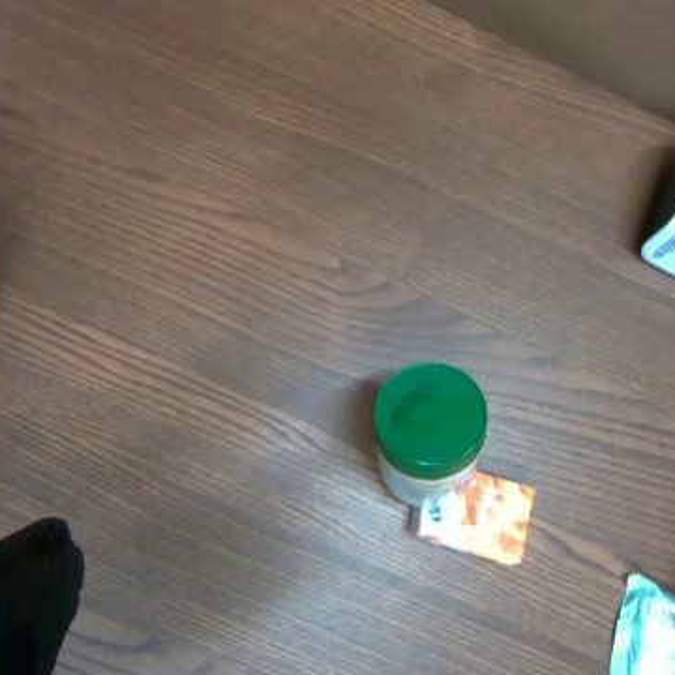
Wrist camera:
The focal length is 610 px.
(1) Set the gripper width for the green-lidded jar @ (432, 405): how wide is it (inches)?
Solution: around 2.4 in
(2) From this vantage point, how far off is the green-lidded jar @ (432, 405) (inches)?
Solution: around 14.0 in
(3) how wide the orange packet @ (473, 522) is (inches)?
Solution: around 2.7 in
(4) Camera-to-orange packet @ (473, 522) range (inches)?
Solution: around 15.9 in
